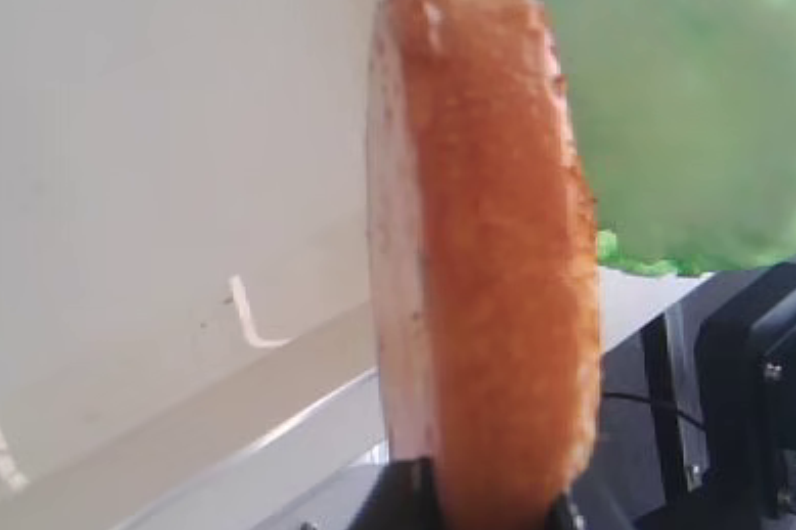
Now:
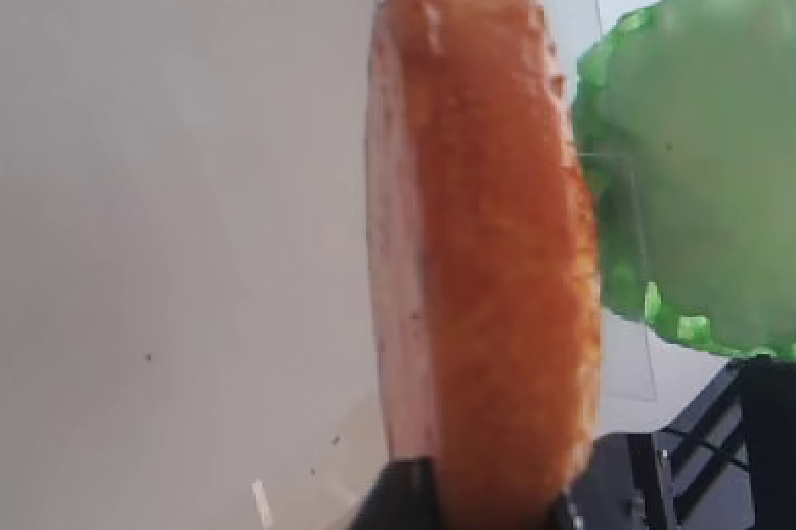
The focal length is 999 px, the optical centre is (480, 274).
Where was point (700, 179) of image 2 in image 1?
[598, 88]
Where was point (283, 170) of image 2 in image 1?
[178, 38]
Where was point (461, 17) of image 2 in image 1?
moved
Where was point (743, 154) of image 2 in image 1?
[634, 63]
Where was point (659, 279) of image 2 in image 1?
hidden
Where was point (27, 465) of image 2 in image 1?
out of view
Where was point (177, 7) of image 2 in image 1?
out of view
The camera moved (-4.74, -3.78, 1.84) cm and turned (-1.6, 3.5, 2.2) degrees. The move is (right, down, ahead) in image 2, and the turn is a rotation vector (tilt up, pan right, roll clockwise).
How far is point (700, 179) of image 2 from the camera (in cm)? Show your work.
In image 1: (598, 88)
Lens distortion: small
Without the rotation = (598, 88) rotated by (1.6, -3.5, -2.2) degrees = (529, 57)
Disparity in x = 529 - 700 = -171 px
Pixels from centre = 529 - 480 = 49 px
Depth = (focal length * move right - pixels from centre * move ahead) / disparity = (999 * (-4.74) - 49 * 1.84) / (-171) = (-4735.26 - 90.16) / (-171) = -4825.42 / (-171) = 28.2 cm
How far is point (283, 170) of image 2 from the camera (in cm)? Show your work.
In image 1: (178, 38)
Lens distortion: small
Without the rotation = (178, 38) rotated by (1.6, -3.5, -2.2) degrees = (98, 16)
Disparity in x = 98 - 283 = -185 px
Pixels from centre = 98 - 480 = -382 px
Depth = (focal length * move right - pixels from centre * move ahead) / disparity = (999 * (-4.74) - (-382) * 1.84) / (-185) = (-4735.26 - (-702.88)) / (-185) = -4032.38 / (-185) = 21.8 cm
